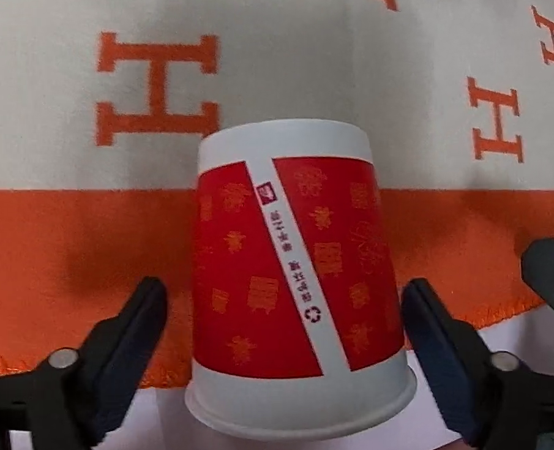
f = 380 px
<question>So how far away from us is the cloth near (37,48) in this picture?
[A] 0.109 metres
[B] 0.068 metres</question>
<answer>A</answer>
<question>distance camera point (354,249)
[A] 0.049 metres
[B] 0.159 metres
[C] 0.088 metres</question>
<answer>C</answer>
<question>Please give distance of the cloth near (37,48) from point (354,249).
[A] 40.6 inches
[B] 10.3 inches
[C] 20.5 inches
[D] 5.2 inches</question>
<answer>D</answer>
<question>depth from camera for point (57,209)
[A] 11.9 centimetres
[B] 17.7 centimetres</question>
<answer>A</answer>
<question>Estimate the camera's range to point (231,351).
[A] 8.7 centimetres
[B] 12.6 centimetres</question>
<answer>A</answer>
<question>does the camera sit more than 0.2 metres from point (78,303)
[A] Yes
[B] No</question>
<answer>B</answer>
